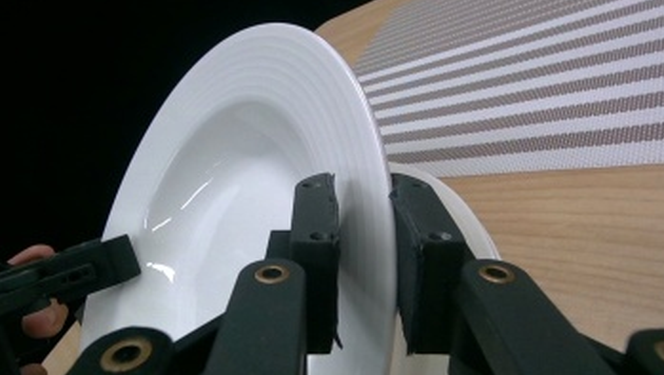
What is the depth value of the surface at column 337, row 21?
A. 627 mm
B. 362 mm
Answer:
A.
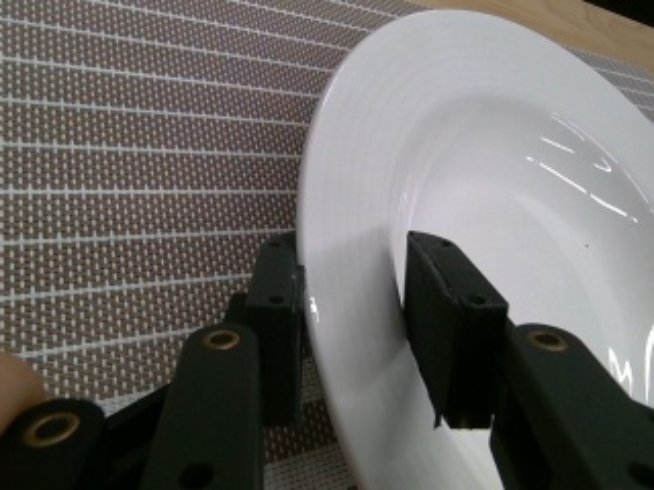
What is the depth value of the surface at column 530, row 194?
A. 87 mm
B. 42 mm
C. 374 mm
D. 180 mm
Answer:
D.
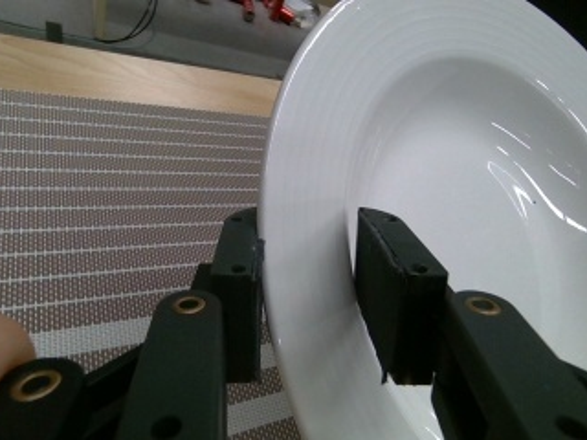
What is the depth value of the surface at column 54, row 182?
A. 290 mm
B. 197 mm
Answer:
B.
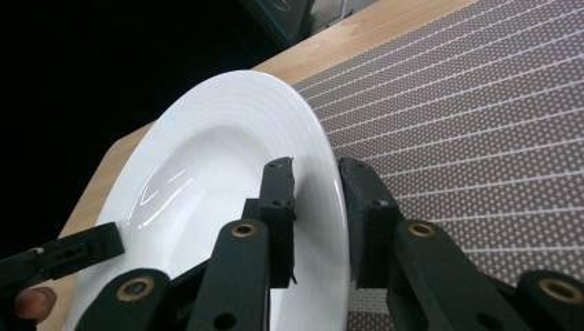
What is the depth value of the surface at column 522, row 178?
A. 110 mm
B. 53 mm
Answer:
A.
